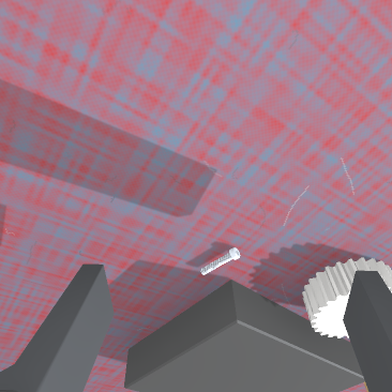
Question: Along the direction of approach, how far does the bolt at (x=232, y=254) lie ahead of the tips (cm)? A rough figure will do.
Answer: 2 centimeters more.

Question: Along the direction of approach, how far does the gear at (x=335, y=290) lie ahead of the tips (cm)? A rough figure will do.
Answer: 2 centimeters more.

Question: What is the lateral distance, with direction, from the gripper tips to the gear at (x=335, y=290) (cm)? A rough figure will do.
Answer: Approximately 4 centimeters to the right.

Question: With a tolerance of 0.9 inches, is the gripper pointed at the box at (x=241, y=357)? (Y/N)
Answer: N.

